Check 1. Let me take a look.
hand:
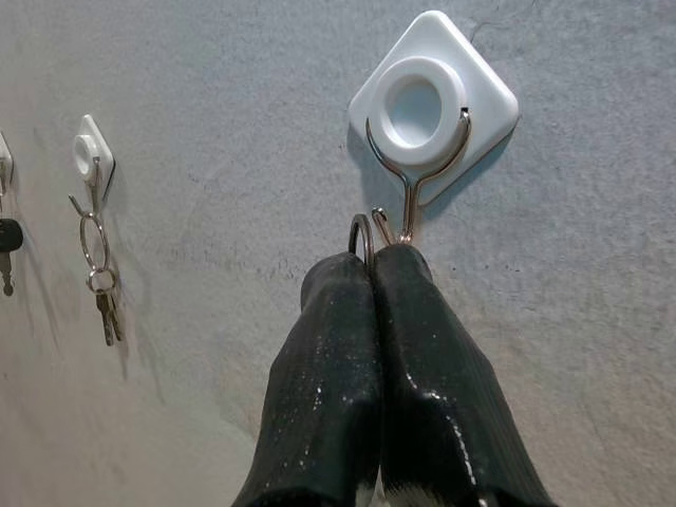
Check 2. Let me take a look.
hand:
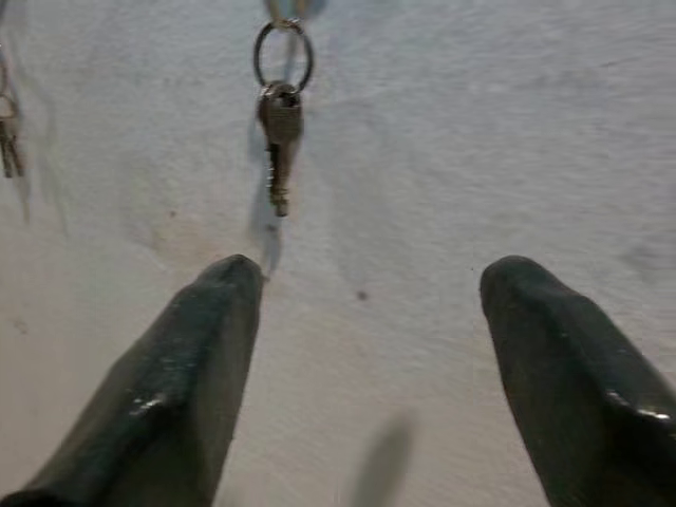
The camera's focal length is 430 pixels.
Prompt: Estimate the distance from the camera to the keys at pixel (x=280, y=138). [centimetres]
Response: 16.2

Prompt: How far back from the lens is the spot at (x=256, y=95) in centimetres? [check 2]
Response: 17.5

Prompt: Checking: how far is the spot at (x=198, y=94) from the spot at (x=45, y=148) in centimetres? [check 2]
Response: 15.9

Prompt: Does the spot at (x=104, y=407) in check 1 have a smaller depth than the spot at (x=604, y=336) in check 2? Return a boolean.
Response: false

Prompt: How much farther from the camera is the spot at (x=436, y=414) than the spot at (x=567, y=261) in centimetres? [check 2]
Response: 4.2

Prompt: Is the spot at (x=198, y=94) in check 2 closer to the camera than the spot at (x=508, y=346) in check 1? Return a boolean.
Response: false

